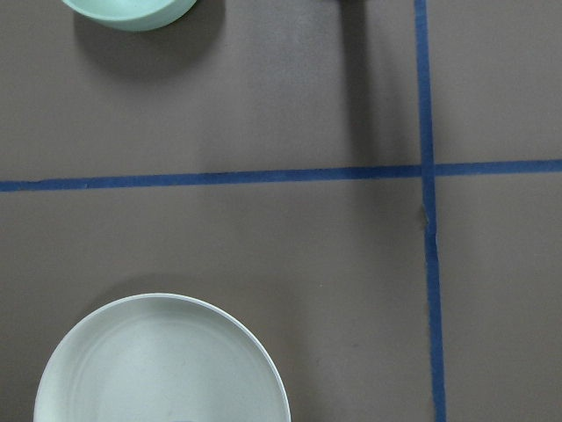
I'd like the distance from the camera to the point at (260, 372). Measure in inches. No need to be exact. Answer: The camera sees the point at (260, 372) at a depth of 13 in.
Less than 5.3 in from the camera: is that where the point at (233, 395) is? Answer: no
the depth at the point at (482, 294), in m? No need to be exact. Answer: The camera sees the point at (482, 294) at a depth of 0.32 m.
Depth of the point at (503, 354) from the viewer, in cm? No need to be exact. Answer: The distance from the camera to the point at (503, 354) is 32 cm.
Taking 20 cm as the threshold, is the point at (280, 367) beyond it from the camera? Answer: yes
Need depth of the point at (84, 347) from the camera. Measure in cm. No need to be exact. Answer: Relative to the camera, the point at (84, 347) sits at a depth of 33 cm.
